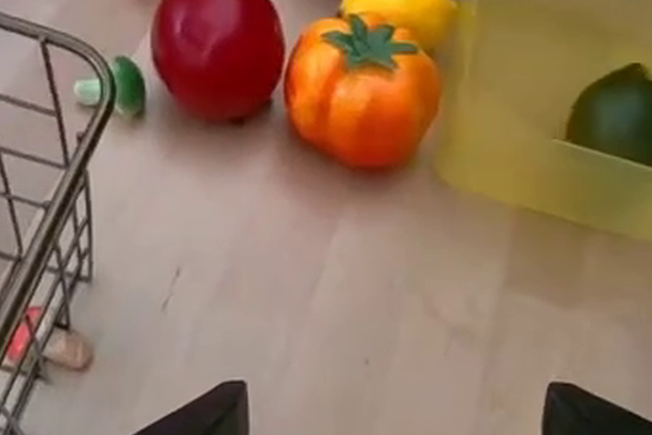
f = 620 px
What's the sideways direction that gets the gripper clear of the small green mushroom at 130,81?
right
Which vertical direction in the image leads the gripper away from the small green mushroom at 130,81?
down
